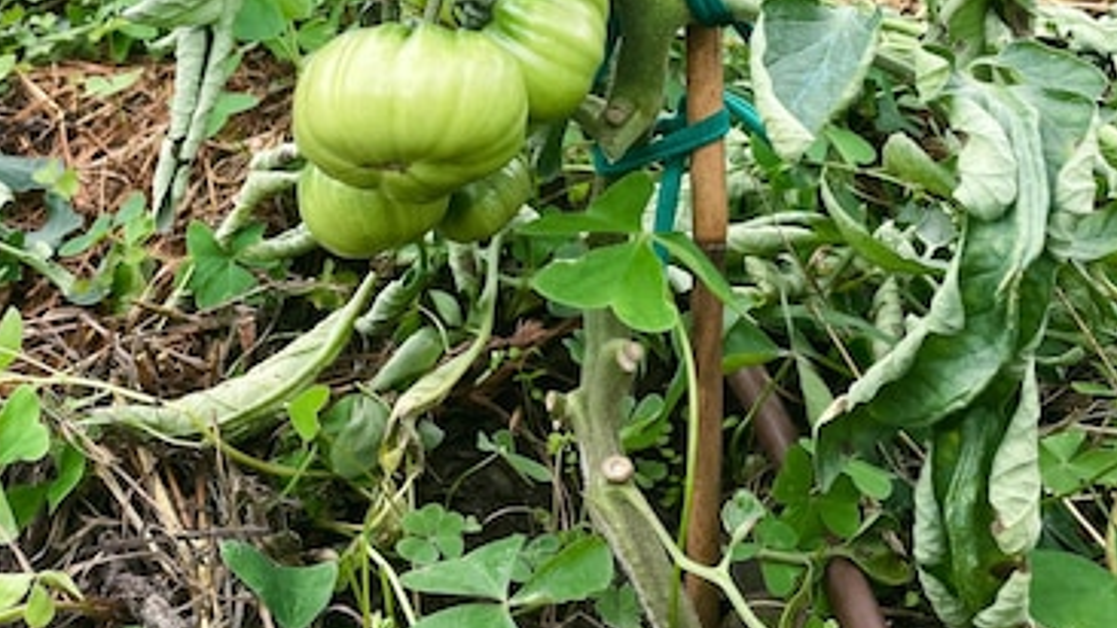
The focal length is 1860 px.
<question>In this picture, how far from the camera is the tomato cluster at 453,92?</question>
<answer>61.1 cm</answer>
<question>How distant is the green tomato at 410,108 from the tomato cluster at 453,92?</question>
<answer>1.5 cm</answer>
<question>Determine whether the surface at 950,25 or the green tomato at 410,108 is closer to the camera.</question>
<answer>The green tomato at 410,108</answer>
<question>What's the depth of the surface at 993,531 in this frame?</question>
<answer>62.6 cm</answer>
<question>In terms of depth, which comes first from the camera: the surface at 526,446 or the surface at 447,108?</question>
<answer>The surface at 447,108</answer>
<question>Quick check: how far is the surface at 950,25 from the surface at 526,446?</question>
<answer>28.0 cm</answer>
